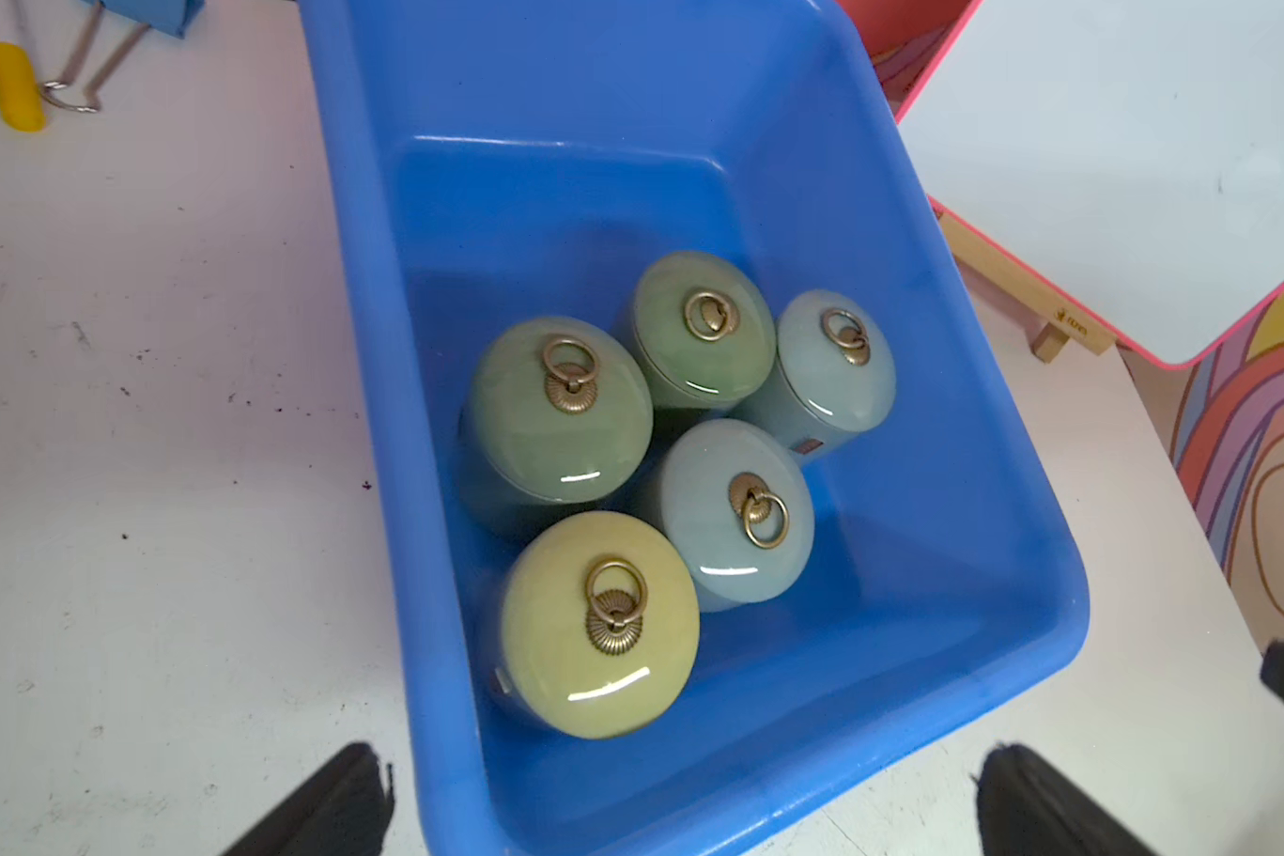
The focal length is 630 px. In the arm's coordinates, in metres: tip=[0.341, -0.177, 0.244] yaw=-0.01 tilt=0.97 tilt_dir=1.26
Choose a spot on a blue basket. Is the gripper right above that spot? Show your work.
Blue basket: at (598, 99)
Going straight down, the gripper lands at: (473, 756)
Gap right in the image ≈ 0.023 m
Gap up in the image ≈ 0.349 m
Image right, in the arm's axes = (cos(yaw), sin(yaw)) = (cos(-0.01), sin(-0.01)) = (1.000, -0.010)
Image up, in the arm's axes = (-sin(yaw), cos(yaw)) = (0.010, 1.000)
Move = gap right × image right + gap up × image up = 0.023 × (1.000, -0.010) + 0.349 × (0.010, 1.000) = (0.026, 0.349) m
Target = tip + move = (0.341, -0.177) + (0.026, 0.349) = (0.367, 0.172) m
Distance to move = √(0.026² + 0.349²) = 0.350 m
Lined up (within 0.02 m)? 0.350 ≥ 0.02, so no
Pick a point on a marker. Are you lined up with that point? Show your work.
Marker: at (16, 84)
Going straight down, the gripper lands at: (473, 756)
Gap right in the image ≈ -0.243 m
Gap up in the image ≈ 0.262 m
Image right, in the arm's axes = (cos(yaw), sin(yaw)) = (cos(-0.01), sin(-0.01)) = (1.000, -0.010)
Image up, in the arm's axes = (-sin(yaw), cos(yaw)) = (0.010, 1.000)
Move = gap right × image right + gap up × image up = -0.243 × (1.000, -0.010) + 0.262 × (0.010, 1.000) = (-0.240, 0.264) m
Target = tip + move = (0.341, -0.177) + (-0.240, 0.264) = (0.101, 0.087) m
Distance to move = √((-0.240)² + 0.264²) = 0.357 m
Lined up (within 0.02 m)? 0.357 ≥ 0.02, so no
